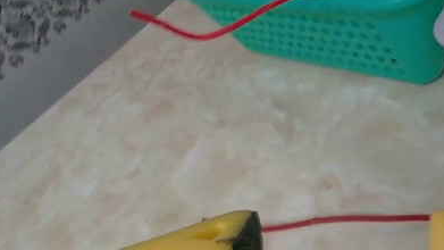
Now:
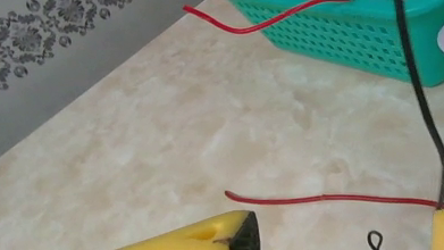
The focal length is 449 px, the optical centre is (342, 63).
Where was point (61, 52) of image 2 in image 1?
[12, 73]
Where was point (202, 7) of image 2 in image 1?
[166, 14]
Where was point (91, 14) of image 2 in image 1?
[43, 28]
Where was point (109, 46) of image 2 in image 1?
[68, 62]
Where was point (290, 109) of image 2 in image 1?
[270, 120]
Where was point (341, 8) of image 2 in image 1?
[320, 3]
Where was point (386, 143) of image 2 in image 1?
[381, 152]
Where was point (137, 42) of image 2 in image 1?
[99, 56]
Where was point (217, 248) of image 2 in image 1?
on the gripper
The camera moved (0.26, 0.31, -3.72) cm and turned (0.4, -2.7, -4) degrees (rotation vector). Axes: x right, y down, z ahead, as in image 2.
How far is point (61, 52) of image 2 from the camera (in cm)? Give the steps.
Same point in image 1: (12, 73)
Lens distortion: too large to triangulate
Estimated depth ≈ 56.3 cm
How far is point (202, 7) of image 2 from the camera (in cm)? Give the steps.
Same point in image 1: (166, 14)
Lens distortion: small
Corrected for the turn = (166, 14) rotated by (-0.4, 2.7, 4) degrees = (194, 7)
Disparity in x = 194 - 202 = -8 px, too small to triangulate
Estimated depth ≈ 60.6 cm
